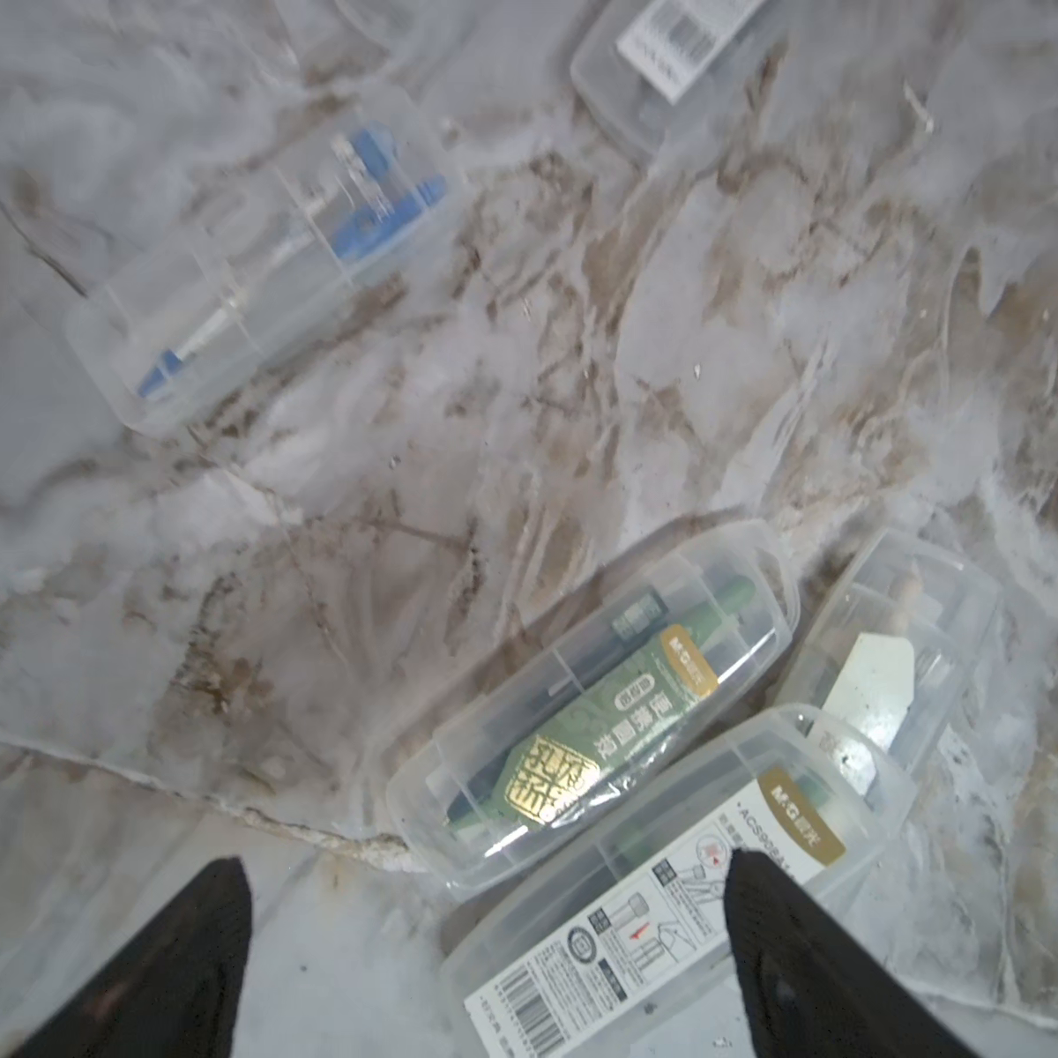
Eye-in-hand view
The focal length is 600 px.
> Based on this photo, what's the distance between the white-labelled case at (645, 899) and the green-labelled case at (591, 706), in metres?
0.048 metres
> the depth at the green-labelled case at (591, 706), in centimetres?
17.3 centimetres
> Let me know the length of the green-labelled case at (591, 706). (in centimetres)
14.1 centimetres
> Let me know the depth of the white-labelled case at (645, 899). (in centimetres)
15.9 centimetres
